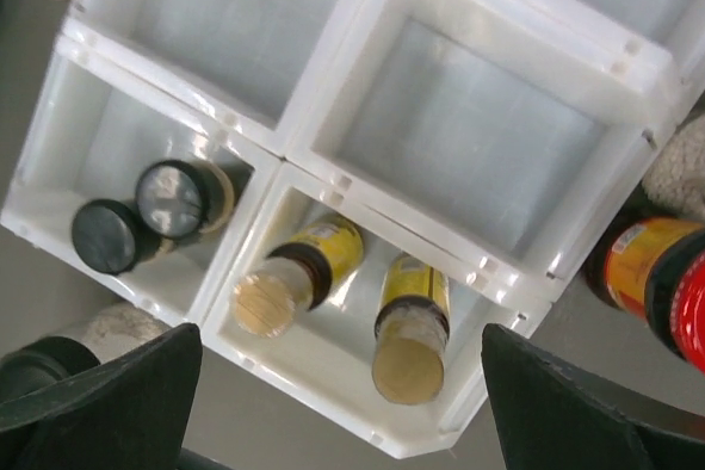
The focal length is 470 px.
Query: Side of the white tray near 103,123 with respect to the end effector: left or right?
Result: left
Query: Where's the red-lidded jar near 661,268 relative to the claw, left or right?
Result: right
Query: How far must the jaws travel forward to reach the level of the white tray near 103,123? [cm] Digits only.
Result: 22.1
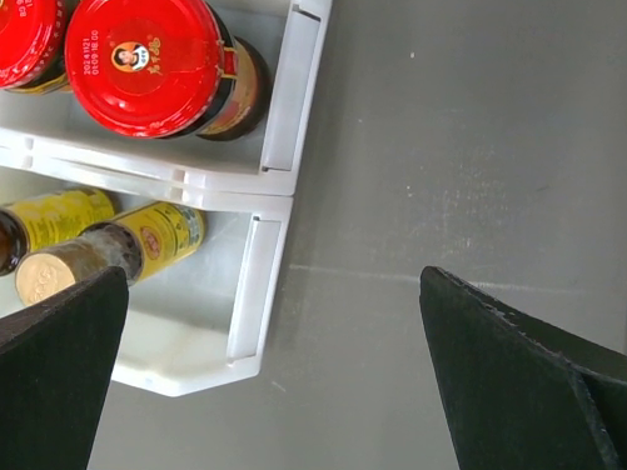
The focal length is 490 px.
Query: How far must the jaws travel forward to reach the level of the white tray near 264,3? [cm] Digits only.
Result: 19.8
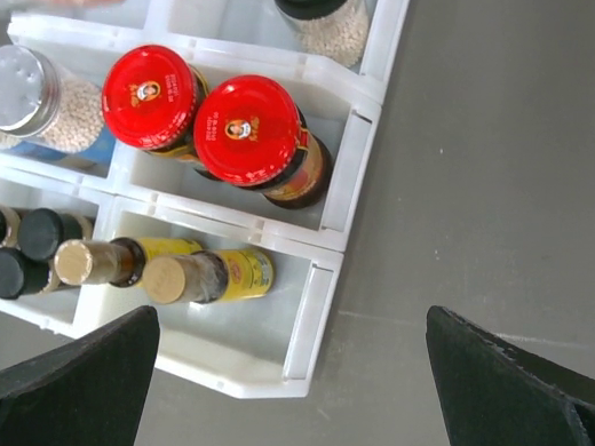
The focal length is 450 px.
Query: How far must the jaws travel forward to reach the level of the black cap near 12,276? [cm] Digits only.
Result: 12.5
